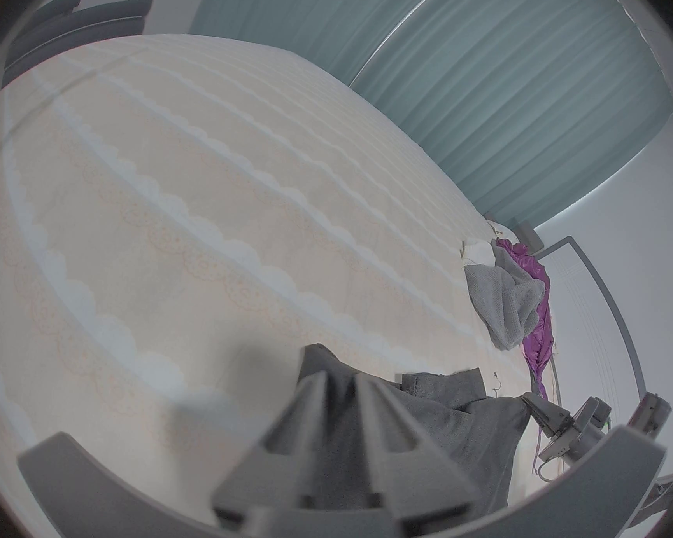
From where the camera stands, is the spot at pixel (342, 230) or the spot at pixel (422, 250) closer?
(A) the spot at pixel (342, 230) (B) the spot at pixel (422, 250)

A

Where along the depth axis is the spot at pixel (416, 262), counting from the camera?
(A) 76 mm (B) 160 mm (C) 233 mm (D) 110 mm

C

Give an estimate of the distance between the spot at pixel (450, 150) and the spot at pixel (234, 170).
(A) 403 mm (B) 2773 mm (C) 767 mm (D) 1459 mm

D

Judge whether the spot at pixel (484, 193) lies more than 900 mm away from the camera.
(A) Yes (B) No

A

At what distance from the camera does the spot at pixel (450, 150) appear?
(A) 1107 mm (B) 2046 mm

A

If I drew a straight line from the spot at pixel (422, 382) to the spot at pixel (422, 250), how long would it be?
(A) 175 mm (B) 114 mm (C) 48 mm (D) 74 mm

A

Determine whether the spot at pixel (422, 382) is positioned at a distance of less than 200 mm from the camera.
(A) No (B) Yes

B

